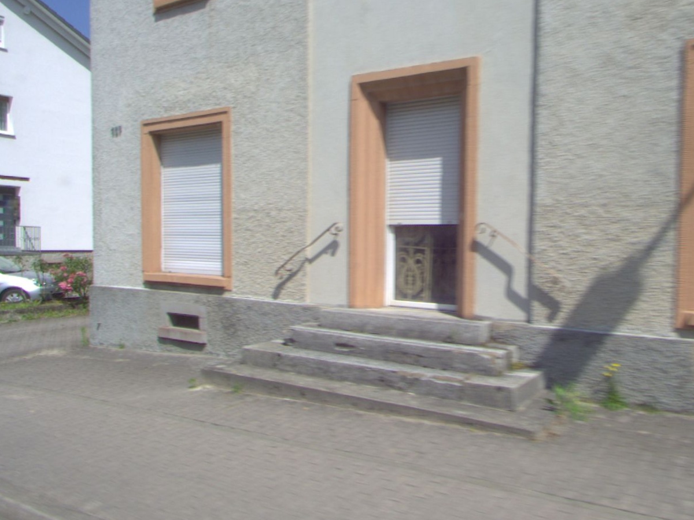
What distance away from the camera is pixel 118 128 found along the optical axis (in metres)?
8.95

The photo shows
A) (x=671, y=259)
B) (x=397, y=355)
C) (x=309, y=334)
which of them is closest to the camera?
(x=671, y=259)

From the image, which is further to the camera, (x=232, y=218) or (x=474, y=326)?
(x=232, y=218)

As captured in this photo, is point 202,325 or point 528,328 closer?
point 528,328

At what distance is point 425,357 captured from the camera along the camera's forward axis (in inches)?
202

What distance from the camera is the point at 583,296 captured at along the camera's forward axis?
15.7ft

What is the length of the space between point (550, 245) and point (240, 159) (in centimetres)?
414

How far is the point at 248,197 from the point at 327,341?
2387 millimetres

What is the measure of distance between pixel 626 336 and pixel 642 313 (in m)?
0.23

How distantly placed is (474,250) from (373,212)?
4.43ft

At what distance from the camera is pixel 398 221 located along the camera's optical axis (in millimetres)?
6399

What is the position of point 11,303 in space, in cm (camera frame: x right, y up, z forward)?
(-735, -93, 1358)

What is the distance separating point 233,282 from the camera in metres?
7.52

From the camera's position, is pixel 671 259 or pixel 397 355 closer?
pixel 671 259

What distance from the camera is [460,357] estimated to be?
494 cm

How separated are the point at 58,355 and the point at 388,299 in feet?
16.8

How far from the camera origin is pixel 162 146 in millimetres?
8592

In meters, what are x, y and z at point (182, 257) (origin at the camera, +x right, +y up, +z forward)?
(-2.30, 0.03, 8.42)

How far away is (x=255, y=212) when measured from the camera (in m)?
7.29

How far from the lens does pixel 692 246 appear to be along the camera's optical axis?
14.0ft

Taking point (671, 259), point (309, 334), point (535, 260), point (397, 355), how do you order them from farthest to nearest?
point (309, 334), point (397, 355), point (535, 260), point (671, 259)

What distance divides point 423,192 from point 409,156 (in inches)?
17.0

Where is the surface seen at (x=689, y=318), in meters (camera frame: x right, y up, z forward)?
(2.75, -0.45, 4.28)
